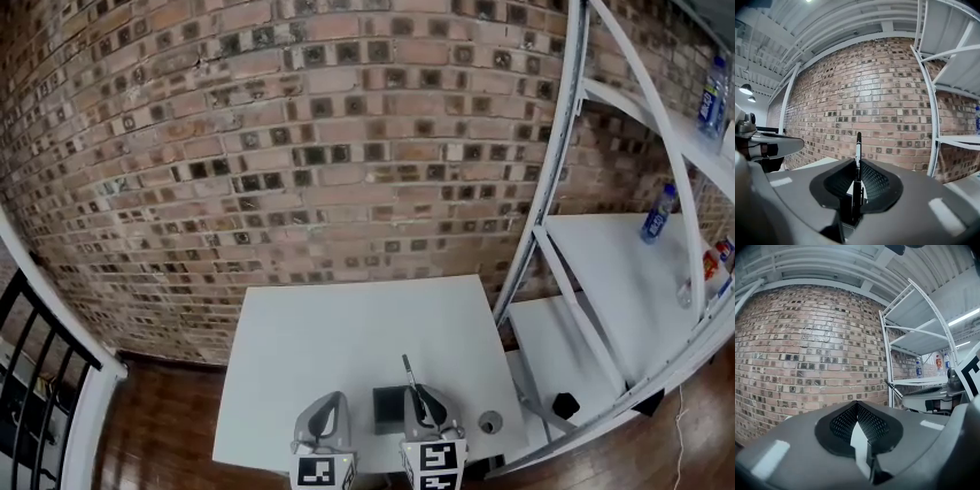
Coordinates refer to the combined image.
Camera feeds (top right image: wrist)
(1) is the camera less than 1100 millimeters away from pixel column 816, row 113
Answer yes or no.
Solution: yes
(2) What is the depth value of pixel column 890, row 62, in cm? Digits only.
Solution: 60.0
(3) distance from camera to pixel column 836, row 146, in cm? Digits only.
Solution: 68.2
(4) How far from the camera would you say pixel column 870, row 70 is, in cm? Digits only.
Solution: 66.4
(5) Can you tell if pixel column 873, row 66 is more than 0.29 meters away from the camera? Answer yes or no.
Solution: yes
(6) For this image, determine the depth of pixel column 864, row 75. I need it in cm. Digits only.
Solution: 67.7
